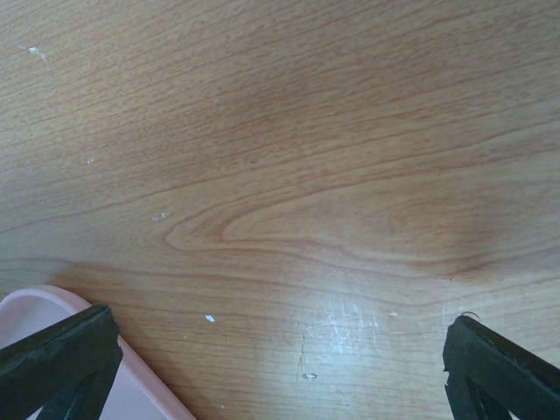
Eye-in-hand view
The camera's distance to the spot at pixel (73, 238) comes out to 15.6 centimetres.
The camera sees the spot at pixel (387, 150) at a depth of 10.9 centimetres.
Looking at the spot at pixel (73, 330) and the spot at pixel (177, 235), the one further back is the spot at pixel (177, 235).
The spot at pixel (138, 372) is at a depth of 15.1 centimetres.
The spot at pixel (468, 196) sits 10.6 centimetres from the camera.
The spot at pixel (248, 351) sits 14.5 centimetres from the camera.
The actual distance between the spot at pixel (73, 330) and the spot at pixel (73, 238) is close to 9.0 centimetres.
